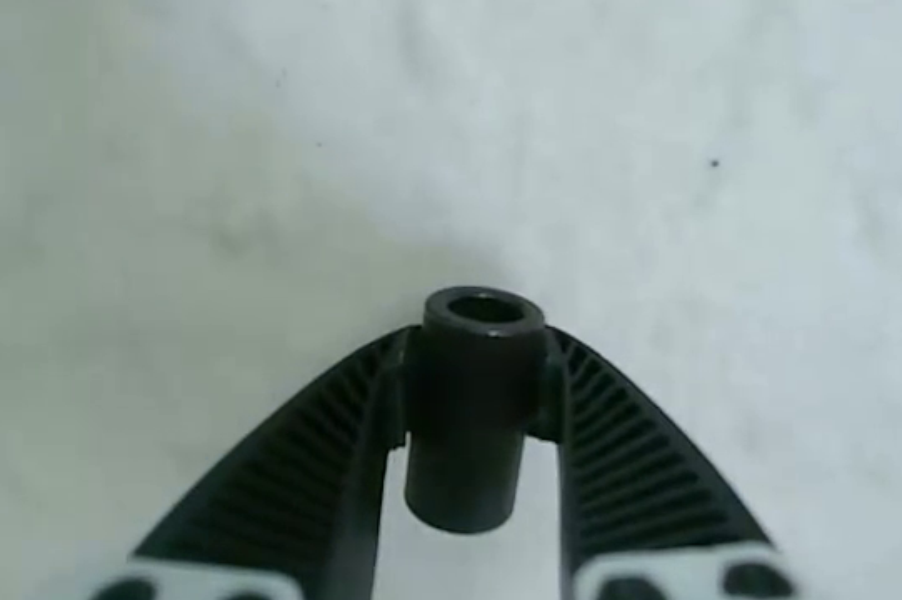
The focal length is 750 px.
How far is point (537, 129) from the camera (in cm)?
12.5
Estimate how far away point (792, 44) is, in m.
0.122
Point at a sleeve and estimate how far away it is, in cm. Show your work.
Location: (472, 422)
Edges: (484, 289), (484, 532)
Size in the image = 532 - 289 = 243 px
Actual size ≈ 3.9 cm
Depth = focal length · actual size / size in the image = 750 · 3.9 / 243 = 12.0 cm
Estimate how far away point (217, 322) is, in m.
0.133
